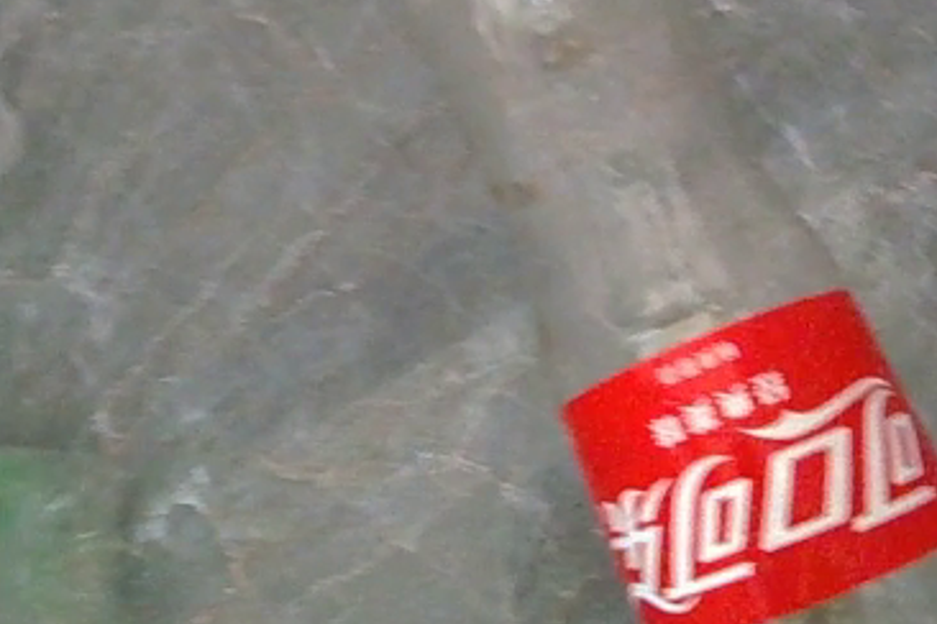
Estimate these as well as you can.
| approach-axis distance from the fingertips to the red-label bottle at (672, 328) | 0.076 m |
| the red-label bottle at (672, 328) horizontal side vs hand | Right |
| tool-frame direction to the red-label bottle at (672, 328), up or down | Down |
